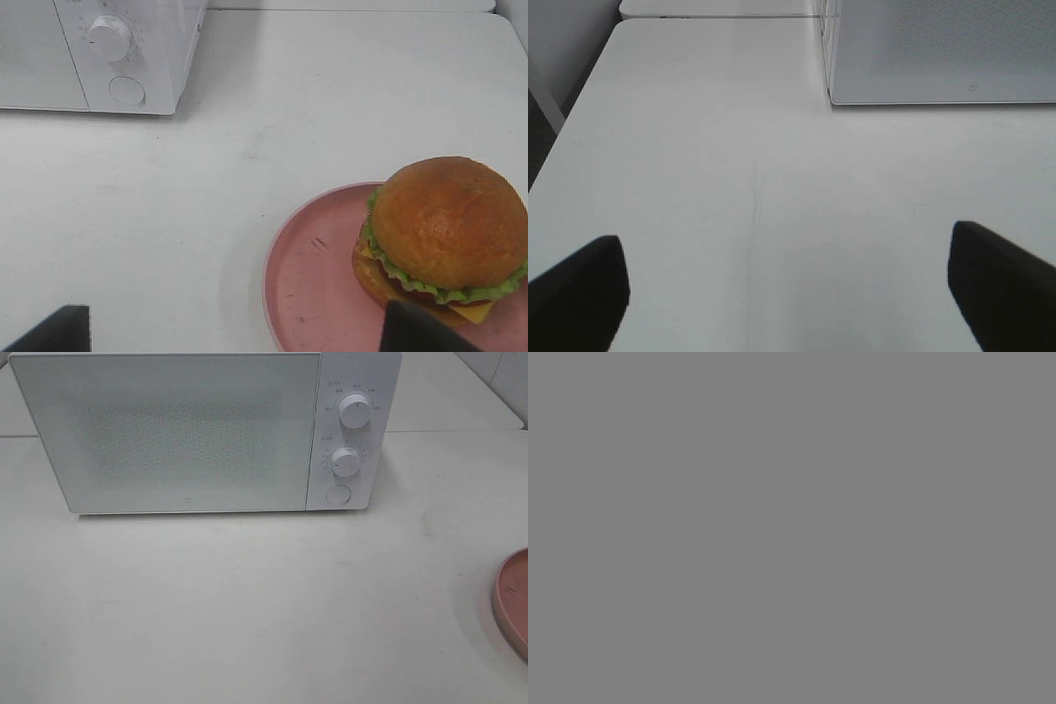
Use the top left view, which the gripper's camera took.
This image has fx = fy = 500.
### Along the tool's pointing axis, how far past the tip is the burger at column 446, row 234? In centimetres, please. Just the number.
18.5

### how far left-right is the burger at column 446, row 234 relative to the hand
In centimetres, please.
13.7 to the right

